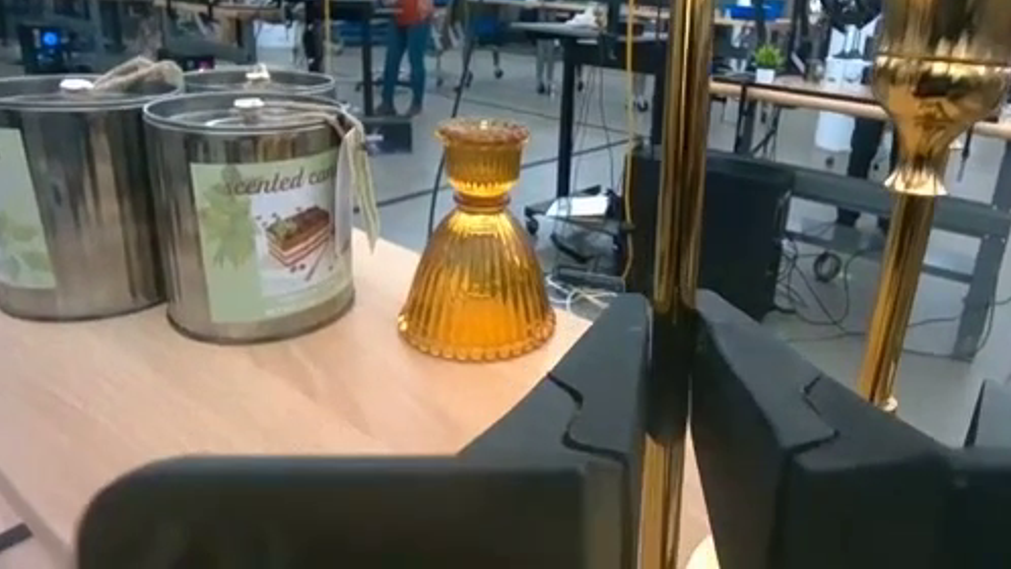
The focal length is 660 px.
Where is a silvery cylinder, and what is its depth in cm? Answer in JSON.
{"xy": [51, 133], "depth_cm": 25.0}
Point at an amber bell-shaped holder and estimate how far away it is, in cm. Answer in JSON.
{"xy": [476, 315], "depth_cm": 27.6}
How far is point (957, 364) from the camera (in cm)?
227.9
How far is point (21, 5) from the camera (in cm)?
494.9
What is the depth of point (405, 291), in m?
0.325
